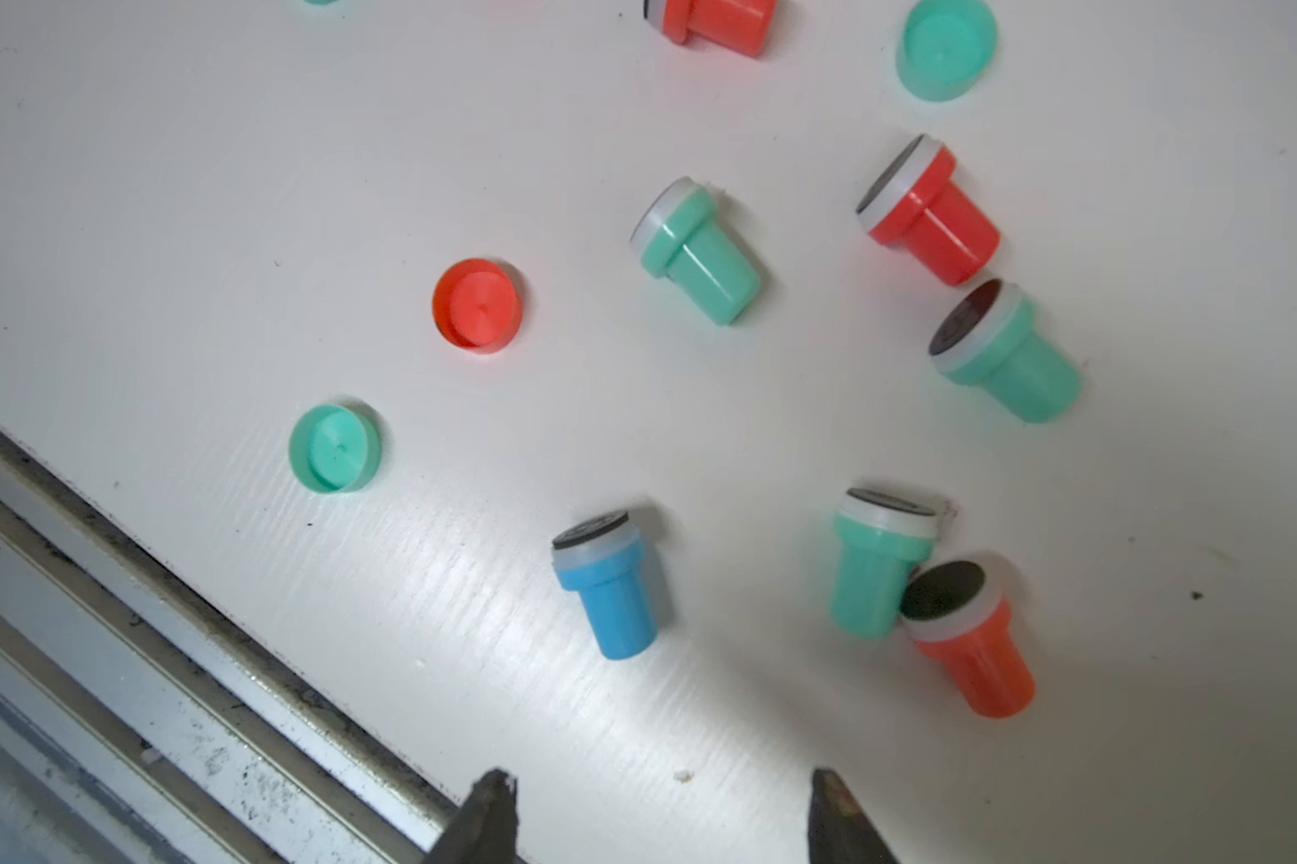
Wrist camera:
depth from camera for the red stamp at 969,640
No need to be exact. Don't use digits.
fifteen centimetres
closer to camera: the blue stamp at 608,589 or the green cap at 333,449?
the blue stamp
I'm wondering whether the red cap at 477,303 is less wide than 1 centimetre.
nope
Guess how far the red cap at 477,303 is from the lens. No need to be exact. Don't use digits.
eighteen centimetres
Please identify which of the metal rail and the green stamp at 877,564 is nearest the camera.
the green stamp
